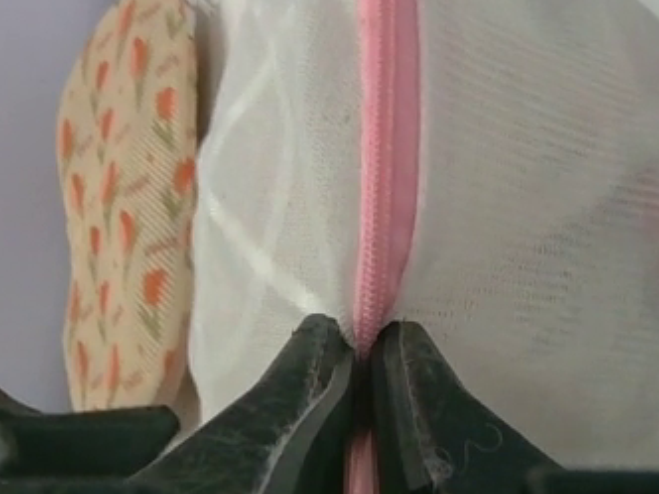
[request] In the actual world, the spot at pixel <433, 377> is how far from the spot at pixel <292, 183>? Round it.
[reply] 5 cm
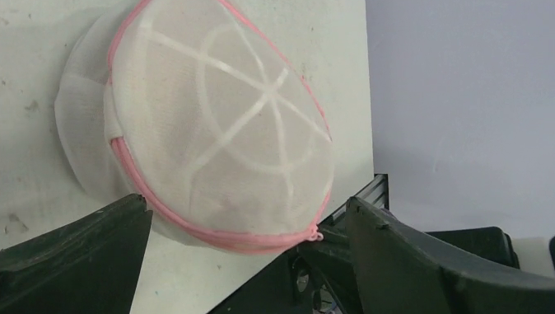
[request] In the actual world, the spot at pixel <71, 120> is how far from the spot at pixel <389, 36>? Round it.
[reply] 64 cm
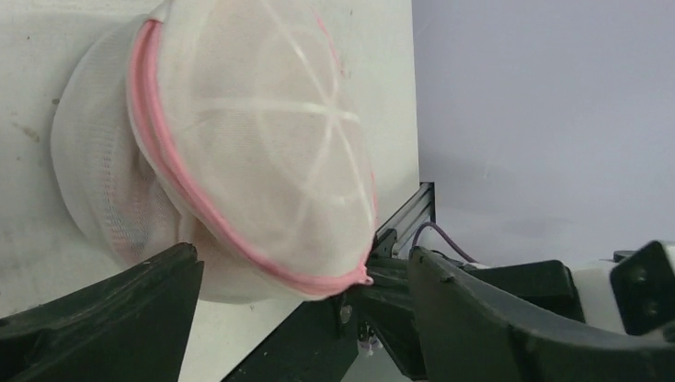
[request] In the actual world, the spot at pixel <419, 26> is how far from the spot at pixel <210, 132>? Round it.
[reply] 63 cm
